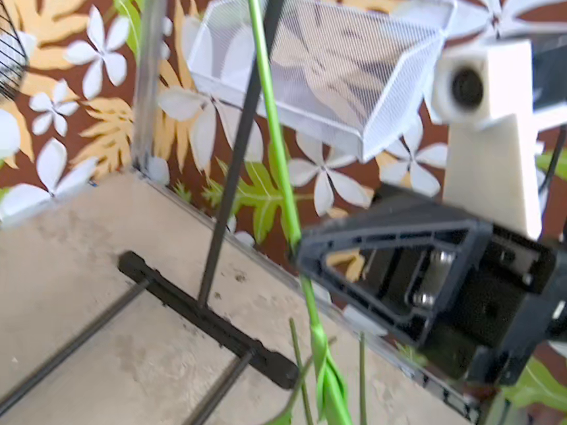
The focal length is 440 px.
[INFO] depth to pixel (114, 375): 0.54 m
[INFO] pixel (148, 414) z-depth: 0.52 m
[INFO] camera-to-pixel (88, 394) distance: 0.51 m
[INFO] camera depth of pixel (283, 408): 0.60 m
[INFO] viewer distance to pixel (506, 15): 0.56 m
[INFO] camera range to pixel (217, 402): 0.55 m
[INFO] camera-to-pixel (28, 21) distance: 0.59 m
